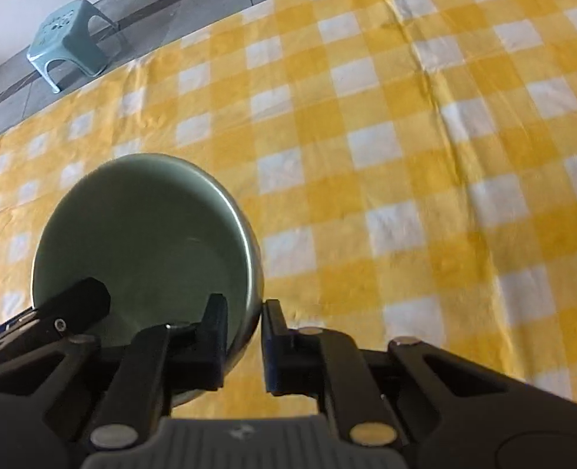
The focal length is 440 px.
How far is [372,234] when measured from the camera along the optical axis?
235 millimetres

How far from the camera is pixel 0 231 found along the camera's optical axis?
0.347 metres

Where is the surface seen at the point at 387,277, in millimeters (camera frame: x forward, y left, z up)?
(224, -51, -23)

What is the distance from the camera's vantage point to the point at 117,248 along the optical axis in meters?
0.159

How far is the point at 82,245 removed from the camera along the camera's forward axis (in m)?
0.154

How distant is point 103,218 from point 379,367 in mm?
115

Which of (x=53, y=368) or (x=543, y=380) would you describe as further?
(x=543, y=380)

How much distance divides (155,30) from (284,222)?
38.48 inches

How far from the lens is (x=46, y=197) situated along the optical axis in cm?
33.7

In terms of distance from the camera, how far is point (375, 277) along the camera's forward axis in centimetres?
22.6

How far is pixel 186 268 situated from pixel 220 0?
1004mm

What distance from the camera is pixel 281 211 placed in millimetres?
258

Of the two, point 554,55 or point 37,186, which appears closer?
point 554,55

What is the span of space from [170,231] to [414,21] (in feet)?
0.752

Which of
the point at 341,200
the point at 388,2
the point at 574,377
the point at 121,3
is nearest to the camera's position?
the point at 574,377

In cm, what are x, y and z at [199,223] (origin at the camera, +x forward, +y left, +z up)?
(15.2, 3.1, 0.4)

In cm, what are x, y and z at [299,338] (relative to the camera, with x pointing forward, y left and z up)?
(9.8, -0.3, -2.3)

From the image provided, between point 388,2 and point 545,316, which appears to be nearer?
point 545,316

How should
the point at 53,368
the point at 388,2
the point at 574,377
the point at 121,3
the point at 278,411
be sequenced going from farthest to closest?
the point at 121,3 → the point at 388,2 → the point at 278,411 → the point at 574,377 → the point at 53,368

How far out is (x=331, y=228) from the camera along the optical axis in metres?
0.244

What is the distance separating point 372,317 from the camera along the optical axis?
0.219 m

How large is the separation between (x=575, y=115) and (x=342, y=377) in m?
0.231

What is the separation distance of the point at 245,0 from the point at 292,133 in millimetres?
820
